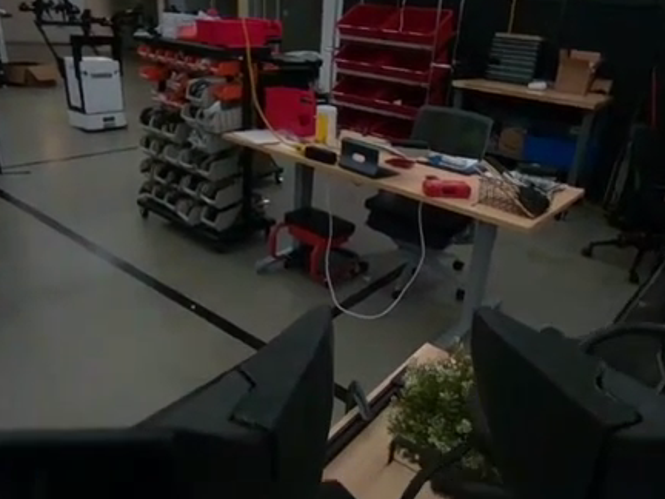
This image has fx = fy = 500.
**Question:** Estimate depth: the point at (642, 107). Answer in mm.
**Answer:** 4269 mm

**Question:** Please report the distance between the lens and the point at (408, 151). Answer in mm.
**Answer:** 2754 mm

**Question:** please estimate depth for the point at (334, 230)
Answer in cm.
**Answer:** 300.0 cm

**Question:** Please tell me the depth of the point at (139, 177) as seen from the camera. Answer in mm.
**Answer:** 4615 mm

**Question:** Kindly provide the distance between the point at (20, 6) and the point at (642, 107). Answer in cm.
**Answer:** 681.2 cm

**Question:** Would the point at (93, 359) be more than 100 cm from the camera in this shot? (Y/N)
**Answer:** Y

